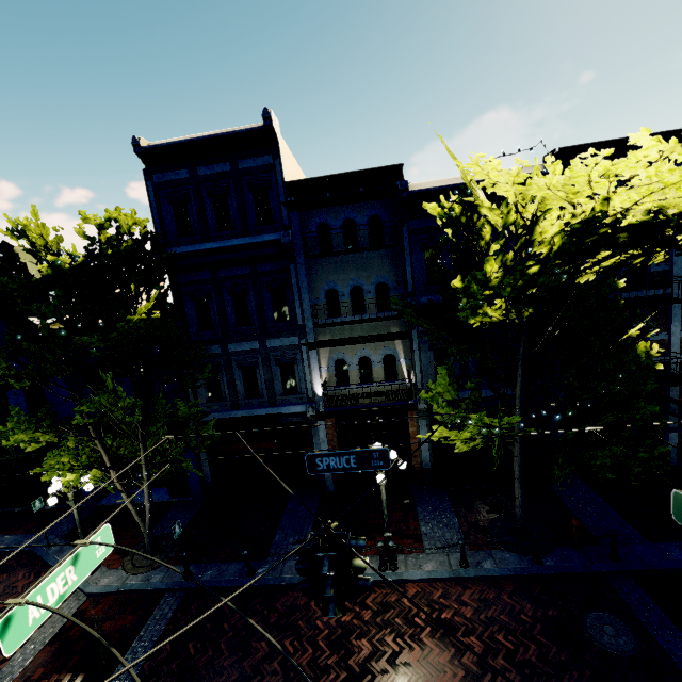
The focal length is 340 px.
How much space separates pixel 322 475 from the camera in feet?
47.0

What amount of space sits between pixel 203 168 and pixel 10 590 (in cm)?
1567

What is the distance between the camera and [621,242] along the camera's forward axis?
20.5 feet

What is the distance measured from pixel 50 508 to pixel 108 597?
8.00 m

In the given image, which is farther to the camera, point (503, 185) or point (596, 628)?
point (596, 628)

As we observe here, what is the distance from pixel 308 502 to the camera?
44.4 feet

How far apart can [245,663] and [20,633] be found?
18.9ft

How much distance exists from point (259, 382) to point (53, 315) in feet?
23.2

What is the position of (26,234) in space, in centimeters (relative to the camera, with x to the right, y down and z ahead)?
(-830, -280, 899)

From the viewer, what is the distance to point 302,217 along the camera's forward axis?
12.9m

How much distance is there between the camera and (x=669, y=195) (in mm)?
4895

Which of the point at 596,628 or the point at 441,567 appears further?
the point at 441,567

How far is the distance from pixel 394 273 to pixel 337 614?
10.9m

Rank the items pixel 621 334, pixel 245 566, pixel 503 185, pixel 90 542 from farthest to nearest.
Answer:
1. pixel 245 566
2. pixel 621 334
3. pixel 503 185
4. pixel 90 542

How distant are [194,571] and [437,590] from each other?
738cm

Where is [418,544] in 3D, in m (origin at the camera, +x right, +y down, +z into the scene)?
(2.43, 6.39, 10.74)

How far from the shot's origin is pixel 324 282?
522 inches

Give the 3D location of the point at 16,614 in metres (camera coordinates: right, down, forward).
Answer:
(-3.91, 3.29, 4.11)

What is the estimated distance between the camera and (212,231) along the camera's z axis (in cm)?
1324

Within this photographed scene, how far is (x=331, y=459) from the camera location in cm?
705

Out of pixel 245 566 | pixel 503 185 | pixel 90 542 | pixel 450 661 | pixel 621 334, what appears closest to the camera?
pixel 90 542

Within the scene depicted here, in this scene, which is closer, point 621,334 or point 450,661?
point 450,661

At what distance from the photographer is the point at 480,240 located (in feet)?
28.0
